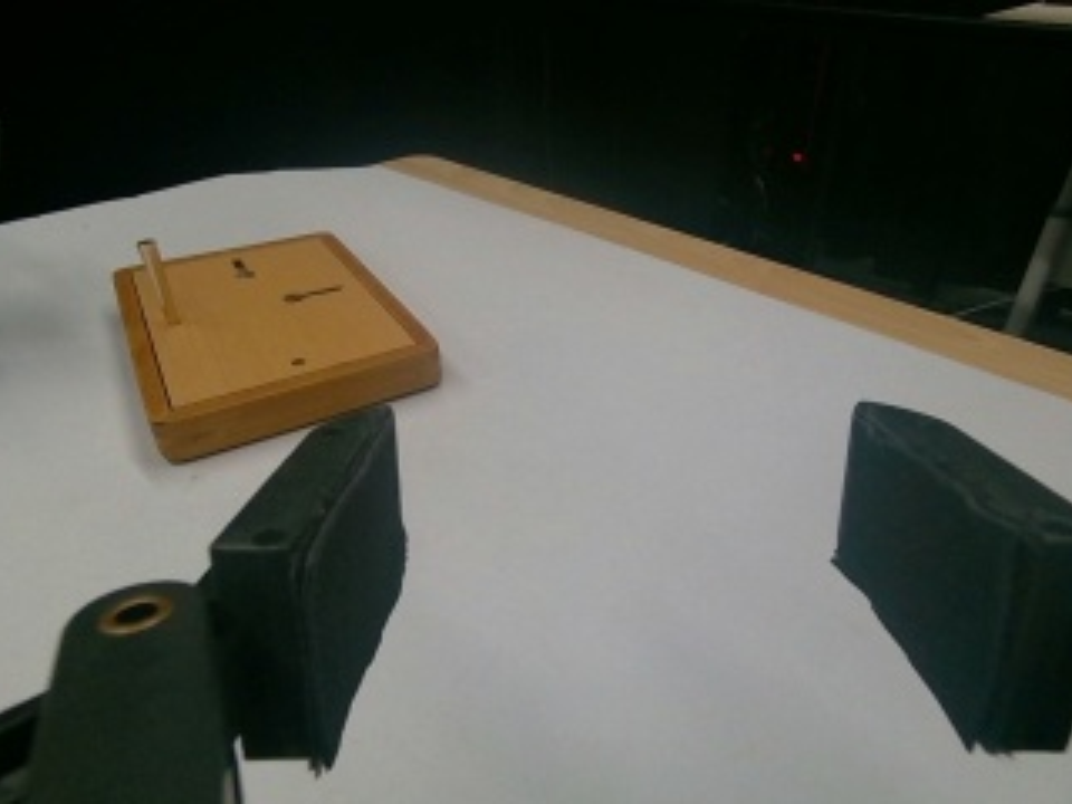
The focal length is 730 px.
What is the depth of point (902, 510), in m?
0.086
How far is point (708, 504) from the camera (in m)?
0.274
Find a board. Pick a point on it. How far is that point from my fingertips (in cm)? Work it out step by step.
Where the fingertips would meet: pixel (615, 443), depth ≈ 11.2 cm
Board: pixel (269, 336), depth ≈ 34.1 cm
Forward = object depth - fingertip depth = 34.1 - 11.2 = 22.9 cm
Right of the fingertips ≈ -14.4 cm
Down from the fingertips ≈ -3.7 cm
Straight-line distance = √(forward² + right² + down²) = √(22.9² + (-14.4)² + (-3.7)²) = 27.3 cm
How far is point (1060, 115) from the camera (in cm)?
164.6
